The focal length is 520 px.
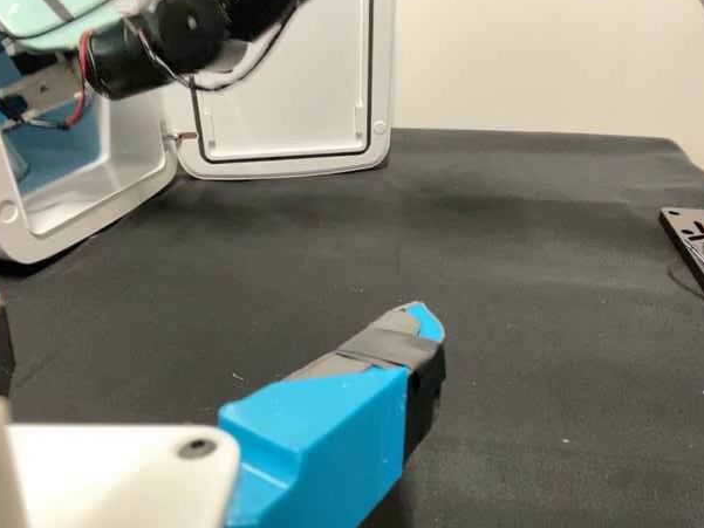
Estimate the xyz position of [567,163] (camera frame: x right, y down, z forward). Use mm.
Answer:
(278, -130, 688)

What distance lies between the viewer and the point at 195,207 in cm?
56.9

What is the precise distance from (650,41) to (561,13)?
0.421 feet

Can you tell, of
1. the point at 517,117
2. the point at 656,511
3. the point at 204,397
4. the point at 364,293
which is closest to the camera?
the point at 656,511

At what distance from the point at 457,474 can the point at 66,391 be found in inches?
9.18

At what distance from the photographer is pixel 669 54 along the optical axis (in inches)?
29.26

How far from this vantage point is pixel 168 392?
31.5 cm

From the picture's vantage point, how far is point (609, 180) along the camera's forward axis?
63.1 cm

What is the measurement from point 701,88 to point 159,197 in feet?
2.457

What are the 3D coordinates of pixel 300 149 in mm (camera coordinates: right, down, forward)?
(-64, -143, 652)

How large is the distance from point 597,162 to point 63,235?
62.7 cm

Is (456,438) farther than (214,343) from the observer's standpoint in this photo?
No

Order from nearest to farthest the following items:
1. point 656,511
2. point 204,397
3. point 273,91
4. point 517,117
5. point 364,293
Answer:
point 656,511
point 204,397
point 364,293
point 273,91
point 517,117

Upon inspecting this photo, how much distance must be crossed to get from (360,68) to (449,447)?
0.481 m

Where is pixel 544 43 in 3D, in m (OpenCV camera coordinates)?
(0.270, -0.310, 0.754)

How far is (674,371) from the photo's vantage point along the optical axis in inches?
13.06

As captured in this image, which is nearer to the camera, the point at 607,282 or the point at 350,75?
the point at 607,282

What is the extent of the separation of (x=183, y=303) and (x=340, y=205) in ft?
0.757

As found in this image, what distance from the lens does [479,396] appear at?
0.311 metres

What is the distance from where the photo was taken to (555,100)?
2.581ft

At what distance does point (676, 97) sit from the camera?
0.768m

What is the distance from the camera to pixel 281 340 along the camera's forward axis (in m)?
0.359

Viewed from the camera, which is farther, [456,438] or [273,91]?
[273,91]
